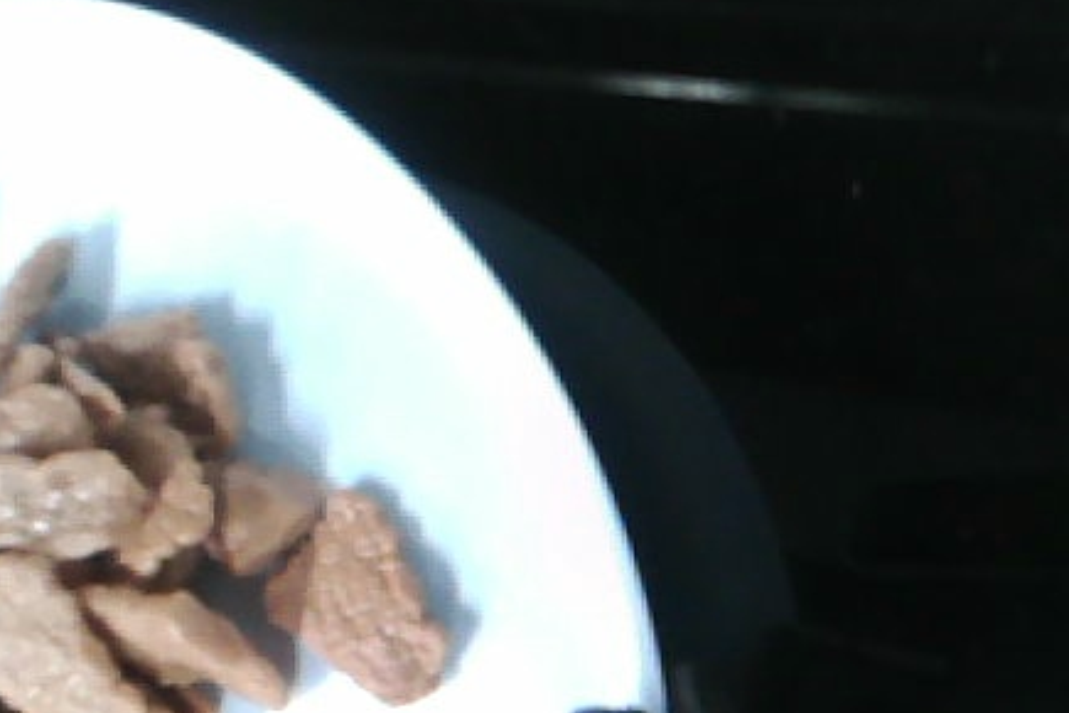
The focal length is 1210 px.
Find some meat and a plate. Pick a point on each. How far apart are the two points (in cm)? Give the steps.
Meat: at (350, 593), depth ≈ 13.9 cm
Plate: at (212, 188), depth ≈ 14.1 cm
Offset across the image ≈ 4.9 cm
Depth offset = 14.1 − 13.9 = 0.2 cm
Total distance = √(offset across the image² + depth offset²) = √(4.9² + 0.2²) = 4.9 cm
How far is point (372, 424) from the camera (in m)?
0.139
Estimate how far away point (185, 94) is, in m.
0.131
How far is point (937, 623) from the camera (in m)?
0.141
